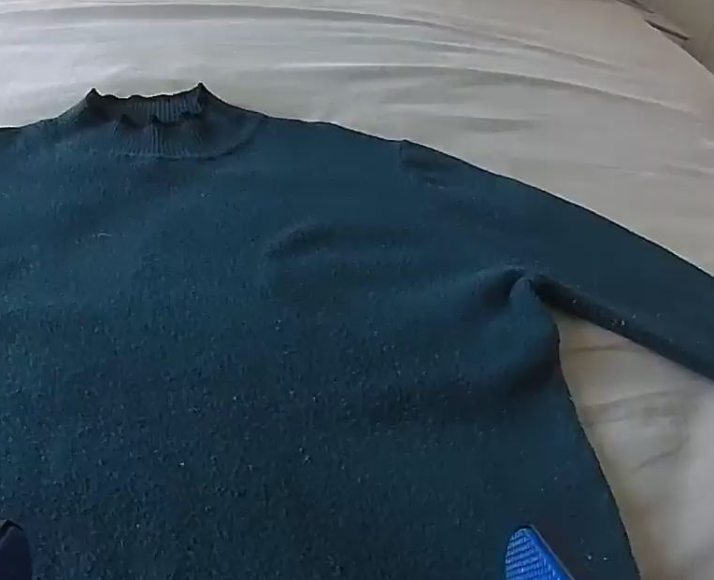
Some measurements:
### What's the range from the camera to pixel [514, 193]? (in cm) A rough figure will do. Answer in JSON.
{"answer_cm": 45}

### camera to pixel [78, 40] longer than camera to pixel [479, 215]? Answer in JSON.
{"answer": true}

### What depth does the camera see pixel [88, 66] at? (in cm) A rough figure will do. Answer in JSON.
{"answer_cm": 51}

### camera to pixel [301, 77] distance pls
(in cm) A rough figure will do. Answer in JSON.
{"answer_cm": 54}

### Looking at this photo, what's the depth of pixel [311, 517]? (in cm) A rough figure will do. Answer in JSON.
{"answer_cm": 24}

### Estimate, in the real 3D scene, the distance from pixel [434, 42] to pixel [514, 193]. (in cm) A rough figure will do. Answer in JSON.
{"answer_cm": 33}

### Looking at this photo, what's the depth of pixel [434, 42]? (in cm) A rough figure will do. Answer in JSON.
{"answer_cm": 68}

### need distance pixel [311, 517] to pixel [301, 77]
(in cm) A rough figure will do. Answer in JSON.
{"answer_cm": 43}

